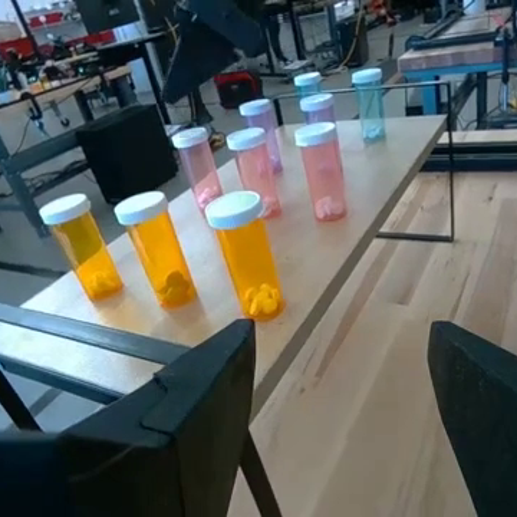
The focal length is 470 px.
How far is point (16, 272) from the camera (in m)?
2.632
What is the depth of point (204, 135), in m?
0.347
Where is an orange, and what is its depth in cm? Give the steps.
Location: (246, 252)
Edges: (229, 192), (259, 319)
Size in the image = √((259 − 229)² + (319 − 192)²) = 130 px
Real size ≈ 6.6 cm
Depth = focal length × real size ÷ size in the image = 470 × 6.6 ÷ 130 = 23.9 cm
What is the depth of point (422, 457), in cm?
32.2
